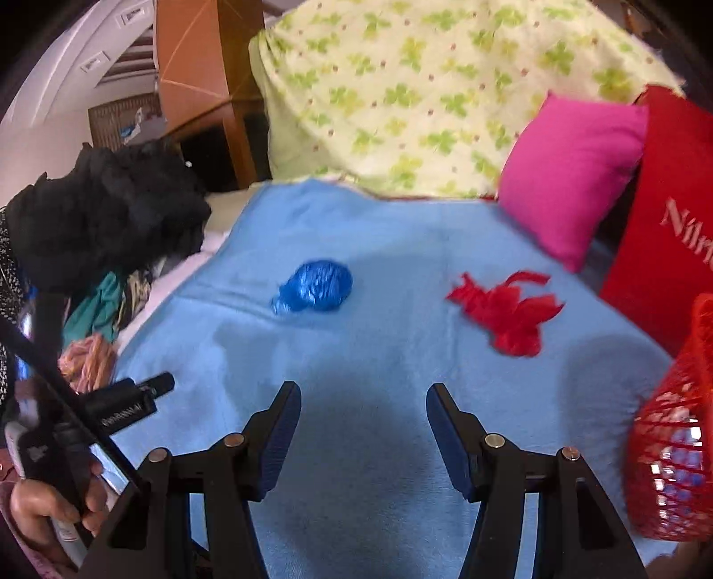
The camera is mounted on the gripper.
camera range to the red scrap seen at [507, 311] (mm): 253
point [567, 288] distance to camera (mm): 322
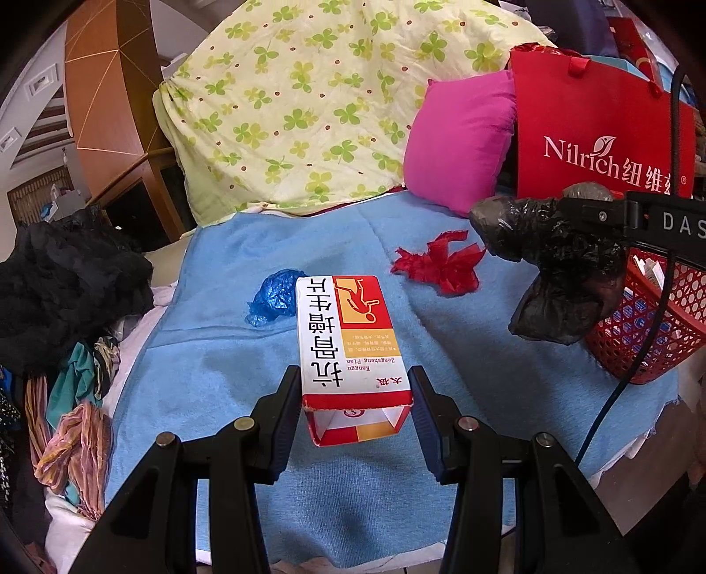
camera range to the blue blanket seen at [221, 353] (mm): 363
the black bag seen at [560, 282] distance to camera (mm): 129
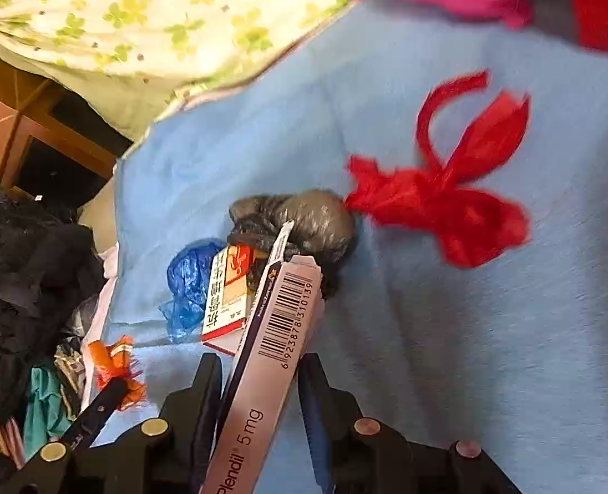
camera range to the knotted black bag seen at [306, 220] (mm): 218
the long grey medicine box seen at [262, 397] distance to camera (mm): 98
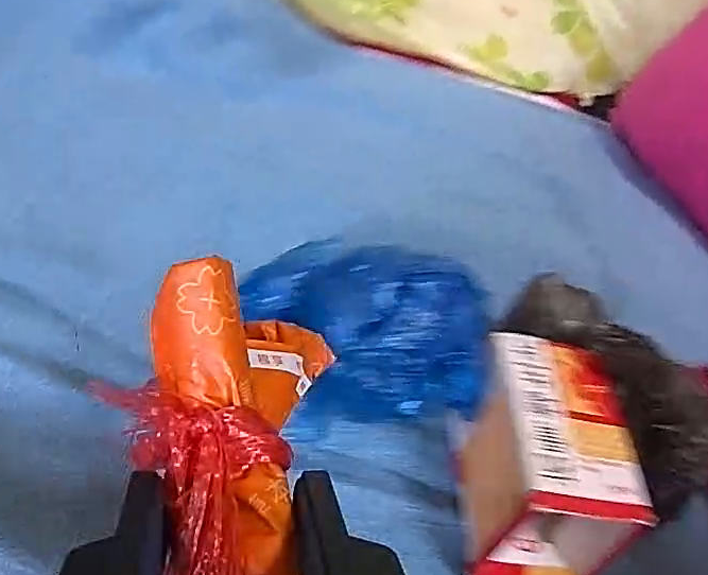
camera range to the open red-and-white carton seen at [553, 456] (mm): 195
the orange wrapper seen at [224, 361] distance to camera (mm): 120
